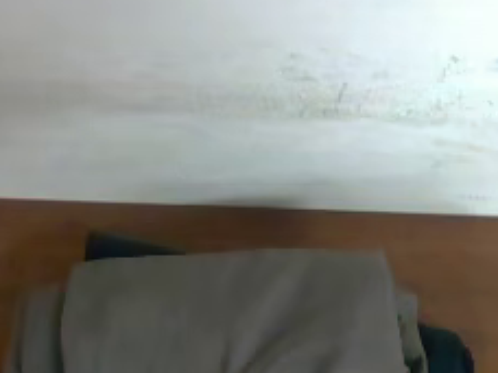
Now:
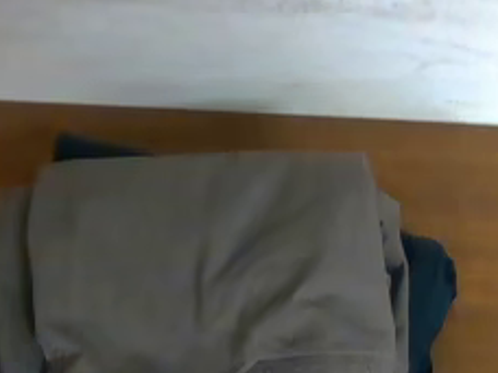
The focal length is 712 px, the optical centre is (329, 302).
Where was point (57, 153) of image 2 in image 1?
[89, 252]
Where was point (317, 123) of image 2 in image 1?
[337, 217]
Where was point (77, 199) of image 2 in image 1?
[109, 297]
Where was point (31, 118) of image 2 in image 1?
[65, 216]
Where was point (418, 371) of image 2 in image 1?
out of view
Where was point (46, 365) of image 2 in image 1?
out of view
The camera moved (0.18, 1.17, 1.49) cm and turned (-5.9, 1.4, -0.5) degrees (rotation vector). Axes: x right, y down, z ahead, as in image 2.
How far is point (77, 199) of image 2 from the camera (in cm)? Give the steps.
Same point in image 1: (109, 297)
Lens distortion: small
With the camera's turn undone = (109, 297) rotated by (5.9, -1.4, 0.5) degrees = (89, 221)
Parallax in y = 221 - 199 = 22 px
Pixels from centre = 221 - 302 = -81 px
Depth = (focal length * move down - pixels from centre * move ahead) / parallax = (712 * 1.17 - (-81) * 1.49) / 22 = (833.04 - (-120.69)) / 22 = 953.73 / 22 = 43.4 cm
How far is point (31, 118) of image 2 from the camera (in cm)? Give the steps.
Same point in image 1: (65, 216)
Lens distortion: small
With the camera's turn undone = (65, 216) rotated by (5.9, -1.4, 0.5) degrees = (41, 137)
Parallax in y = 137 - 118 = 19 px
Pixels from centre = 137 - 302 = -165 px
Depth = (focal length * move down - pixels from centre * move ahead) / parallax = (712 * 1.17 - (-165) * 1.49) / 19 = (833.04 - (-245.85)) / 19 = 1078.89 / 19 = 56.8 cm
